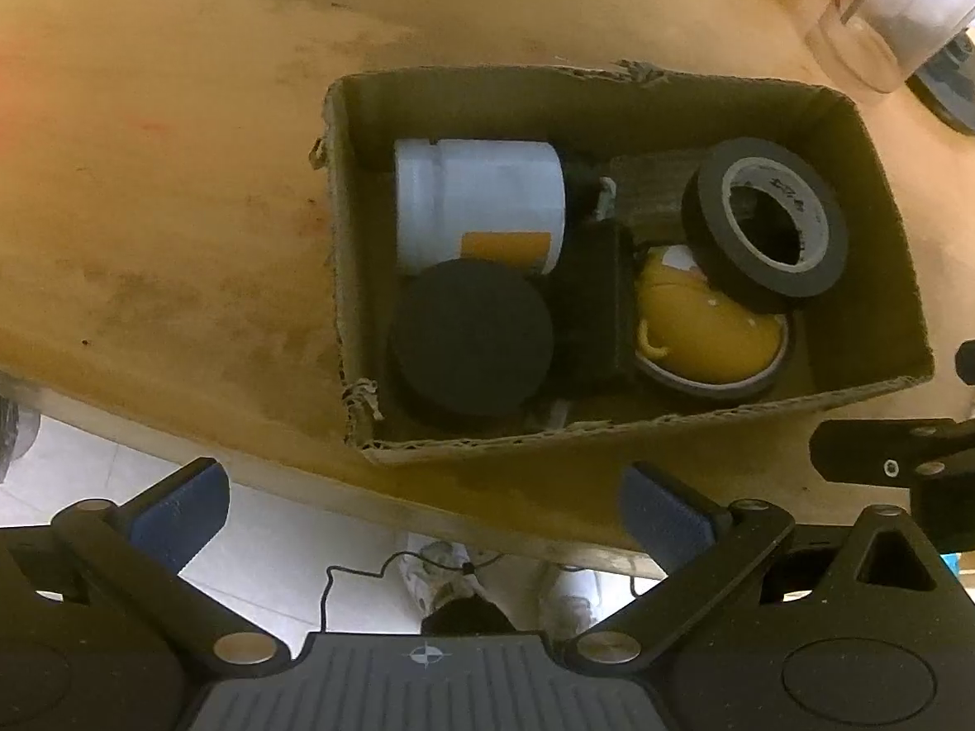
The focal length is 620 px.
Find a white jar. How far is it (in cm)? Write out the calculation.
Location: (469, 197)
Edges: (396, 206), (565, 205)
Size in pixels = √((565 - 396)² + (206 - 205)²) = 169 px
Real size ≈ 6.1 cm
Depth = focal length · real size / size in pixels = 620 · 6.1 / 169 = 22.4 cm
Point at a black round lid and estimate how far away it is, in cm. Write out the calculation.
Location: (473, 331)
Edges: (389, 339), (553, 339)
Size in pixels = 553 - 389 = 164 px
Real size ≈ 5.7 cm
Depth = focal length · real size / size in pixels = 620 · 5.7 / 164 = 21.5 cm
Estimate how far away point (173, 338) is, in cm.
25.2
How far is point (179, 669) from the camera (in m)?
0.055
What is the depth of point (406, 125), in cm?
23.1
